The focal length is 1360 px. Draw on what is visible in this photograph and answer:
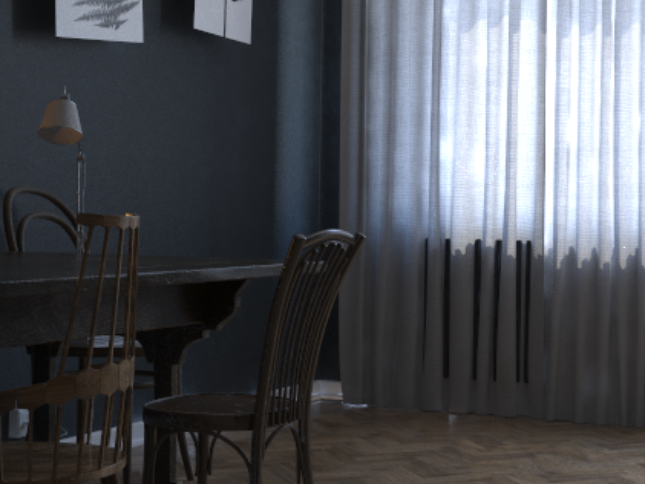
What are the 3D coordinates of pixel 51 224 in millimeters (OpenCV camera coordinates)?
(-883, -59, 4623)

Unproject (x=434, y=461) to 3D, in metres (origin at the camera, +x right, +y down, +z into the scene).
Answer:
(0.38, 0.76, 4.67)

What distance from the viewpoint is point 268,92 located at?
19.1 ft

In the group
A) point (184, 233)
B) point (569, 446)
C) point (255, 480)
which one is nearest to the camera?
point (255, 480)

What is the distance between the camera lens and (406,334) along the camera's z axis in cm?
585

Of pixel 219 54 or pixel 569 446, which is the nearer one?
pixel 569 446

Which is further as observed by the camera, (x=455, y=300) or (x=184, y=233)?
(x=455, y=300)

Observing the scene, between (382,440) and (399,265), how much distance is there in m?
1.04

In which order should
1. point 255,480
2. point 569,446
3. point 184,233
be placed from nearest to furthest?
point 255,480, point 569,446, point 184,233

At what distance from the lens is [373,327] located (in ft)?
19.6

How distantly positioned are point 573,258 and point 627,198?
34 centimetres

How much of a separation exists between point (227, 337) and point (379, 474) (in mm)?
1325

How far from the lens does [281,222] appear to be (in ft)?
19.5

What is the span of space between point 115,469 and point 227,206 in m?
2.97

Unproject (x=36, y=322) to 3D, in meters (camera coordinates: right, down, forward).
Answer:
(-0.61, 0.17, 3.02)

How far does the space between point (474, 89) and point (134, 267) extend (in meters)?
3.27

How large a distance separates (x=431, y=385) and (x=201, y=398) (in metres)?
2.57

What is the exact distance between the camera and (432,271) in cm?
579

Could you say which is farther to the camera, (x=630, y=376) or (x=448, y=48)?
(x=448, y=48)

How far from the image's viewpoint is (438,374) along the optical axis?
5.80 metres

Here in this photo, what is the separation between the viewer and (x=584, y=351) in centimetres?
546

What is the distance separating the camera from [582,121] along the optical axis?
544 cm

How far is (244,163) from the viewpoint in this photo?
5.67 metres
